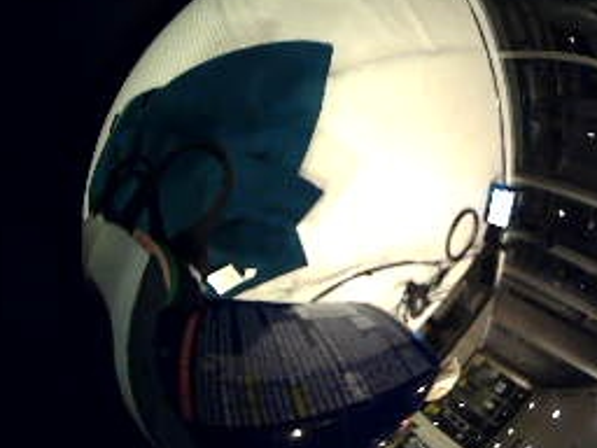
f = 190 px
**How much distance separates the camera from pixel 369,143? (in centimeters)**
23.0

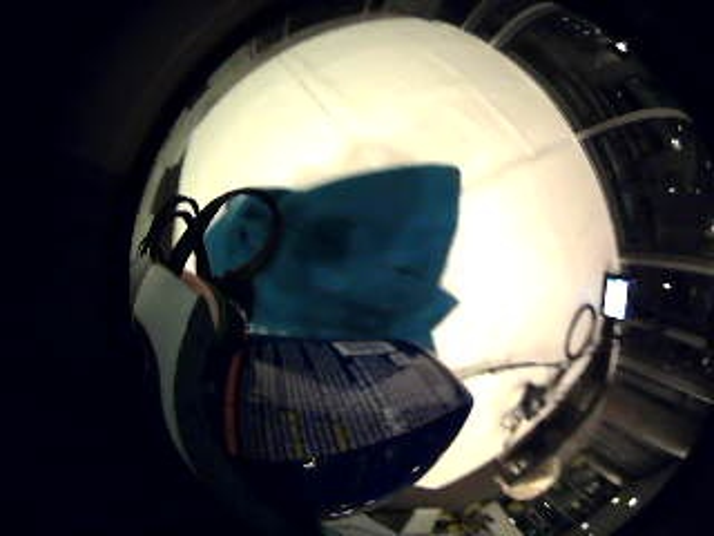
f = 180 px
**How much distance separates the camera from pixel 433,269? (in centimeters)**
20.8

